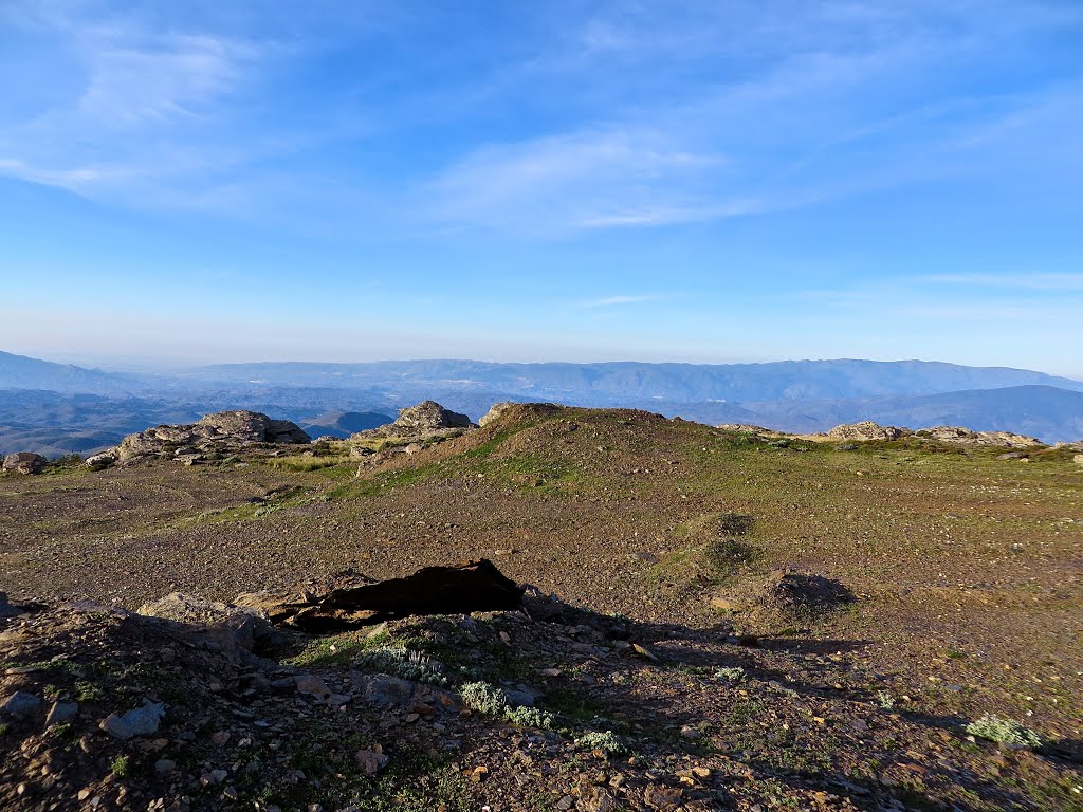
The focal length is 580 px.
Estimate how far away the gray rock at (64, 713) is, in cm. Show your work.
Edge pixels: (46, 716), (78, 708)
True span ≈ 29.8 cm
Apparent span = √((78 − 46)² + (716 − 708)²) = 33 px
Depth = focal length × true span ÷ apparent span = 580 × 29.8 ÷ 33 = 523.8 cm
